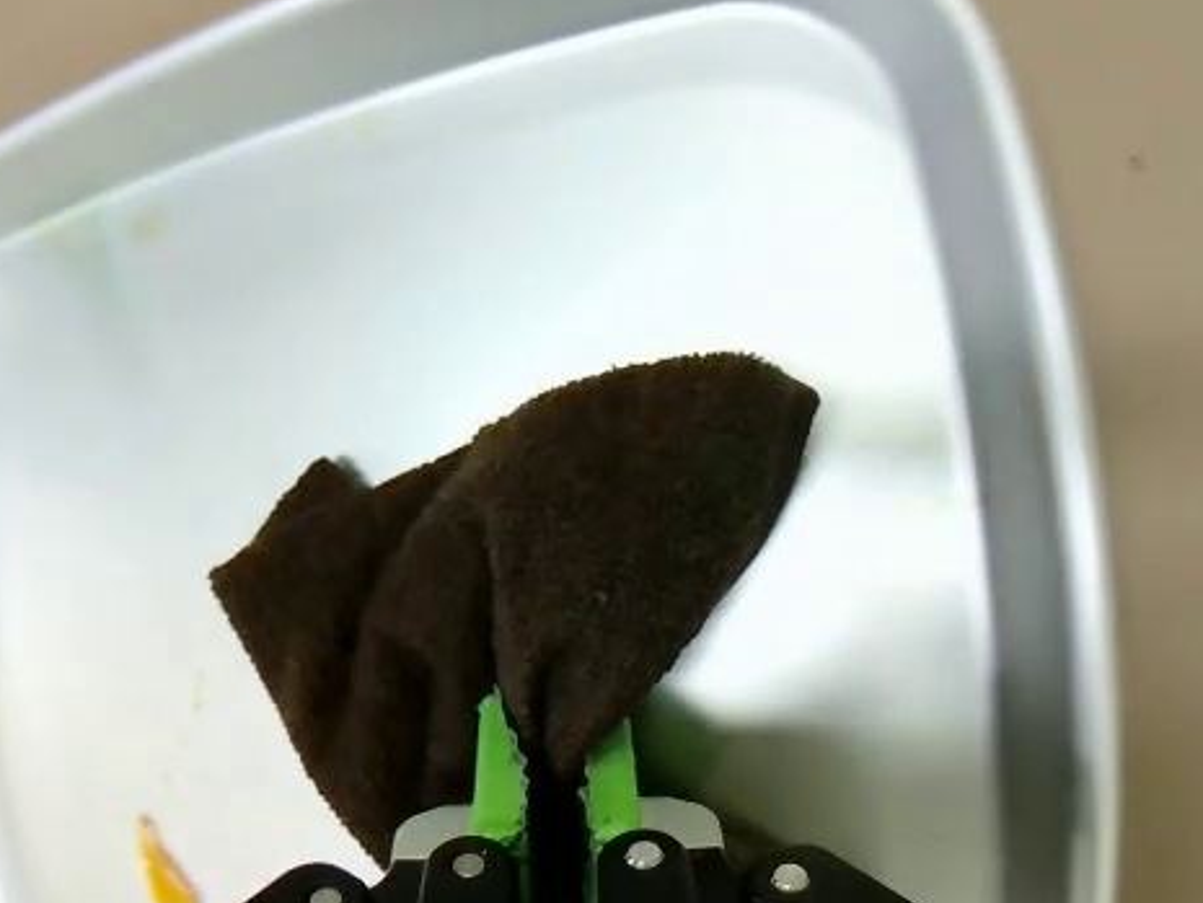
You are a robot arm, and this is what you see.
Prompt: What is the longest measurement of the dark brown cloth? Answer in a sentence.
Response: Based on the photo, the length of the dark brown cloth is estimated at 10.2 centimetres.

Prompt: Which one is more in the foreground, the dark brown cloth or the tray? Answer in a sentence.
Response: Depth-wise, of the dark brown cloth and the tray, the nearer is the dark brown cloth.

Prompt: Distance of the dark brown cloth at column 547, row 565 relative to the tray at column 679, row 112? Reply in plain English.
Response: Straight-line distance, the tray at column 679, row 112 to the dark brown cloth at column 547, row 565: 9.1 centimetres.

